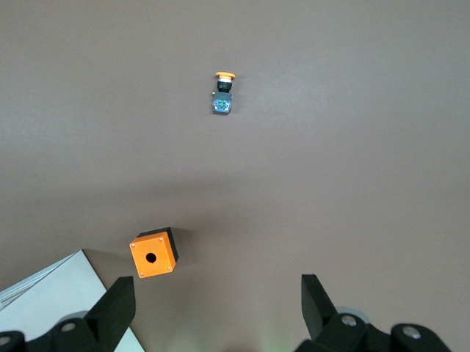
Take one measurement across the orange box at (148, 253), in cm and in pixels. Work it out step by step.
Actual span: about 8.4 cm
Edges: (133, 258), (174, 247)
Span in the image = sqrt((174 - 133)^2 + (258 - 247)^2) = 42 px
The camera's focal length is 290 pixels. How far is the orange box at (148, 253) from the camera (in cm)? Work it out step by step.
Depth = focal length * actual span / span in the image = 290 * 8.4 / 42 = 58.0 cm
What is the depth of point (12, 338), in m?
0.097
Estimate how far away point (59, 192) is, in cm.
61.5
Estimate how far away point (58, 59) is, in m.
0.570
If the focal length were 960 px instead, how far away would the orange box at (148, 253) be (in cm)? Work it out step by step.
Depth = focal length * actual span / span in the image = 960 * 8.4 / 42 = 192.0 cm
